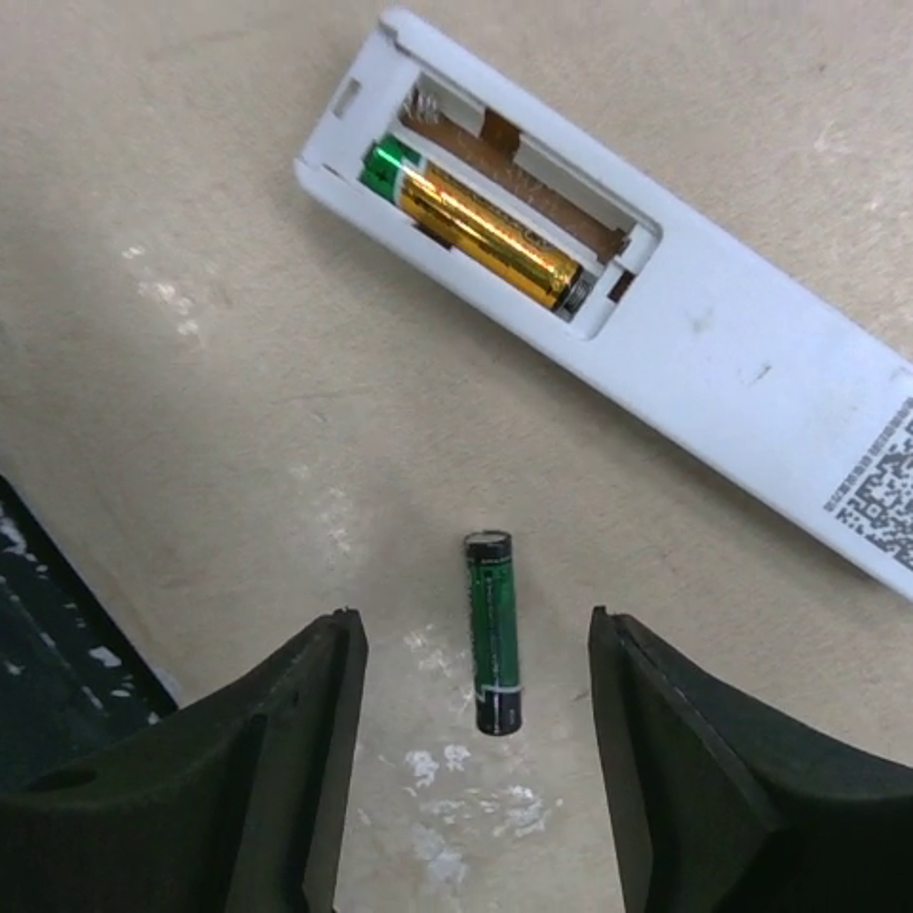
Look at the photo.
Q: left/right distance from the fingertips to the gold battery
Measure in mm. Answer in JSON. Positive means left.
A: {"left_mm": 4}
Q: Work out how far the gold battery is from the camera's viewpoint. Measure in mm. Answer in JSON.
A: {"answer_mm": 146}
